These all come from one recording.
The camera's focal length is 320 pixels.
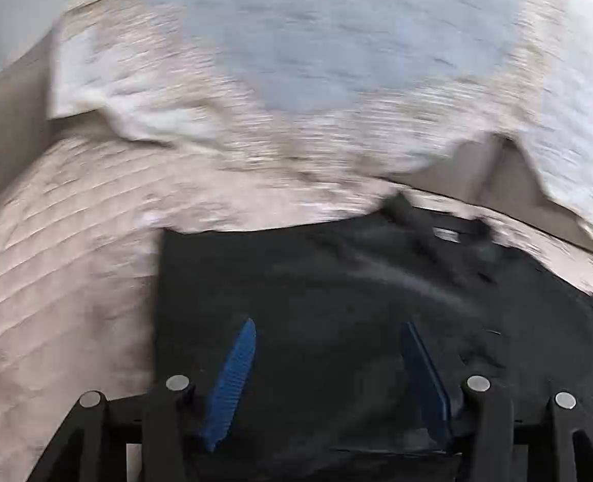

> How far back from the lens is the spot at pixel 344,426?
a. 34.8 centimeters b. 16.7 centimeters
b.
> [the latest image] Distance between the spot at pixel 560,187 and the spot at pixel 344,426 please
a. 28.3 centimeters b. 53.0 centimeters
b.
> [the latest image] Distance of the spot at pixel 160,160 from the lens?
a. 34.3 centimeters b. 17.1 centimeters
a.
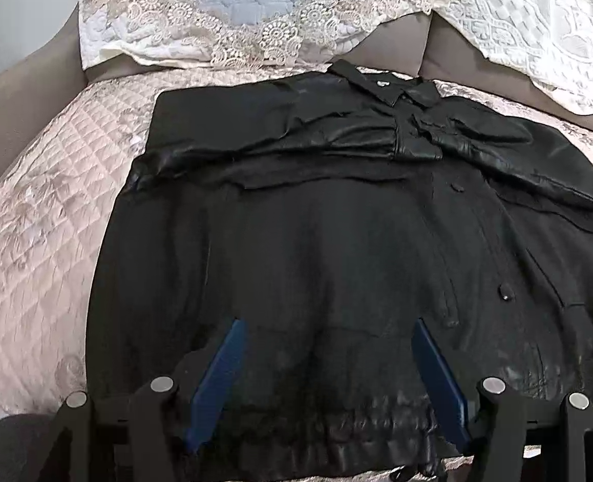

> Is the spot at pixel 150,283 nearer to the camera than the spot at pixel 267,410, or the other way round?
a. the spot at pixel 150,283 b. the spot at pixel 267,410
b.
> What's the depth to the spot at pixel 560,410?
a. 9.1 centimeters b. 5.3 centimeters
b.
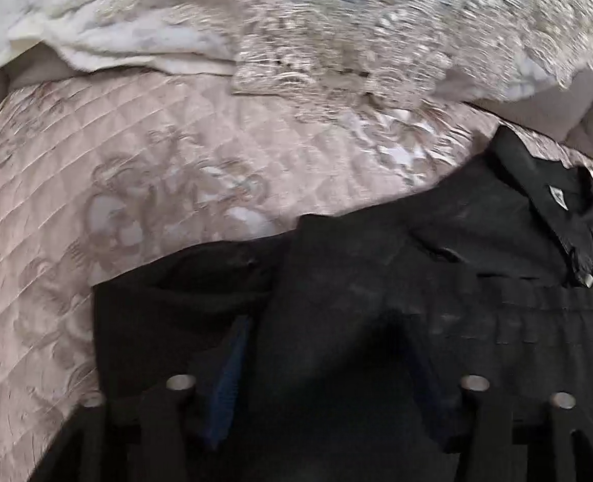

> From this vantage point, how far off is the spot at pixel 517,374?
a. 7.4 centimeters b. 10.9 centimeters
b.
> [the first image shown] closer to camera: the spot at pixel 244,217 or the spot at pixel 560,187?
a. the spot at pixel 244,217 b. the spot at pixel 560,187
a.
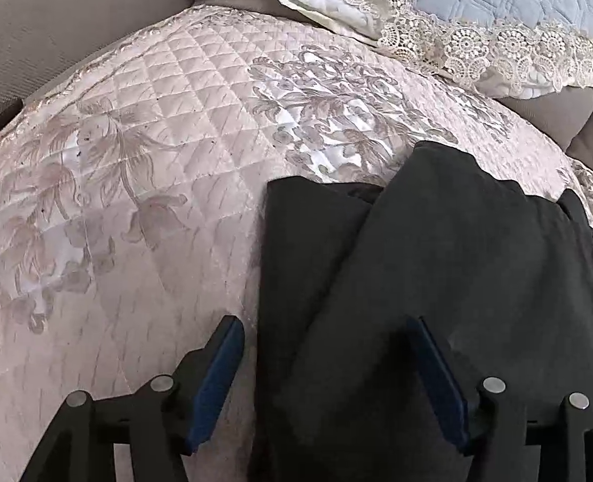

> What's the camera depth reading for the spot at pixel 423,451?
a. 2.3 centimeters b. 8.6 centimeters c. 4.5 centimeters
b.
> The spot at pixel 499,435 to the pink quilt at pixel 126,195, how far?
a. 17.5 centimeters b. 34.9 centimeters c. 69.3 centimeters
a.
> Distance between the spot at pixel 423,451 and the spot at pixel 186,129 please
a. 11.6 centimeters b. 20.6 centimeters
b.
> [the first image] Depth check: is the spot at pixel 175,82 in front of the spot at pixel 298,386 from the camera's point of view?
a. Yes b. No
b.
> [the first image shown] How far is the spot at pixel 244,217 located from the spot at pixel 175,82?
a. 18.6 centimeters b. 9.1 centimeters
a.
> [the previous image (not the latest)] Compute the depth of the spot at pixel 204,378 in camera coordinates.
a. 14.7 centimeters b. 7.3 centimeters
b.
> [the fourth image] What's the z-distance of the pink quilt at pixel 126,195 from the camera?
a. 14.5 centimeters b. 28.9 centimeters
a.
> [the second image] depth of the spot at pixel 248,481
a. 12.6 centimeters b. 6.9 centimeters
a.
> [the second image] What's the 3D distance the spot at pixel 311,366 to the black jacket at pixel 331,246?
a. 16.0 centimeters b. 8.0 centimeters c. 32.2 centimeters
b.
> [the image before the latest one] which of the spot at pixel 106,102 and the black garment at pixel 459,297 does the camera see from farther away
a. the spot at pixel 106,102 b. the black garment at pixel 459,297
a.
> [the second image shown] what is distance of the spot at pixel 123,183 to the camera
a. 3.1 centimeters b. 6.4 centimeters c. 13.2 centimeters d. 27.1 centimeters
d.
